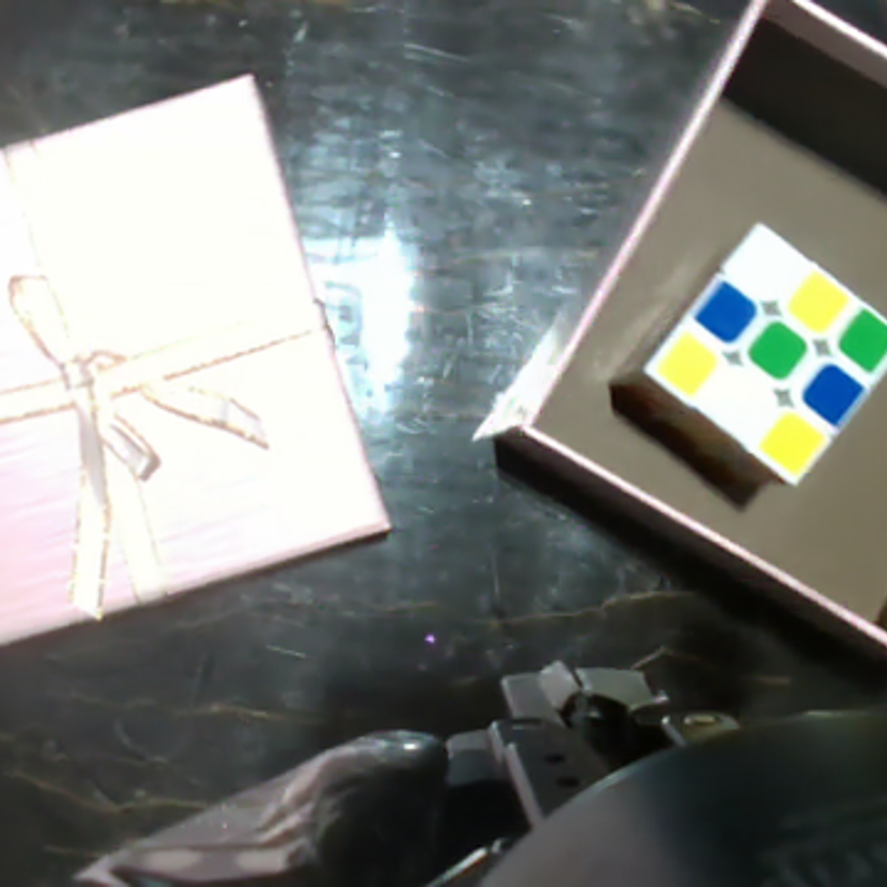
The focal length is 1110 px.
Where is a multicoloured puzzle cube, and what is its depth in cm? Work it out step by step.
Pixel: (755, 380)
Edges: (688, 311), (837, 432)
Span in the image = √((837 - 688)² + (432 - 311)²) = 192 px
True span ≈ 5.6 cm
Distance from the camera = focal length · true span / span in the image = 1110 · 5.6 / 192 = 32.4 cm
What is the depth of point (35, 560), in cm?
34.8
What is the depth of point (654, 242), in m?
0.383
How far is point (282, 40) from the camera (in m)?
0.386
